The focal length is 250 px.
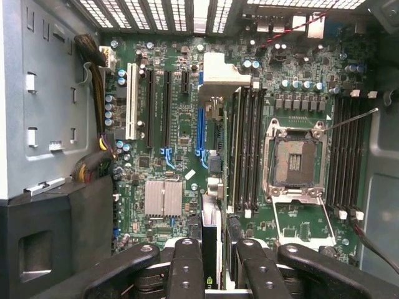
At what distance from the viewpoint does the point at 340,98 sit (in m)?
0.286

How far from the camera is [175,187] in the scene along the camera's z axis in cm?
29.4

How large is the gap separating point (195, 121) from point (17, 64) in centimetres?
17.8

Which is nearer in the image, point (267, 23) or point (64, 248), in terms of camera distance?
point (64, 248)

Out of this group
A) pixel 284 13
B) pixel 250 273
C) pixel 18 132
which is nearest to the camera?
pixel 250 273

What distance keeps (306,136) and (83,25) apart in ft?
0.896

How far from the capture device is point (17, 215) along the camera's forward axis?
0.154 meters

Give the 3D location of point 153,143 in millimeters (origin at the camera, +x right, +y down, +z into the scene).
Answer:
(-54, -11, 293)

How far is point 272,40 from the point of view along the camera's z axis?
28.3cm

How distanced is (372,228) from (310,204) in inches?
2.91

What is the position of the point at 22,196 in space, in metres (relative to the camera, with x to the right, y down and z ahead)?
(-0.119, 0.030, 0.164)

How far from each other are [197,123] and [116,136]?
0.097m

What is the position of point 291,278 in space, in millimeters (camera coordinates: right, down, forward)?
(36, 50, 95)

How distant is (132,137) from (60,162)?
3.36 inches

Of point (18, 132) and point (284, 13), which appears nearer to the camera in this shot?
point (18, 132)

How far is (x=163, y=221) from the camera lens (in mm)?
301

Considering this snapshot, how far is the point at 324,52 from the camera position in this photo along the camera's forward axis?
0.950ft

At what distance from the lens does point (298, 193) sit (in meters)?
0.295

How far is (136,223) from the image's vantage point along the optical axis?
30.0 centimetres

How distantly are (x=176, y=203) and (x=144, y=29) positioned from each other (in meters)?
0.203

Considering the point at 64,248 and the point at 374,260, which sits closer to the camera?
the point at 64,248

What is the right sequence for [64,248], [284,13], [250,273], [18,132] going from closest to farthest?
[250,273]
[18,132]
[64,248]
[284,13]

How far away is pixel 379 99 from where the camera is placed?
0.940 feet
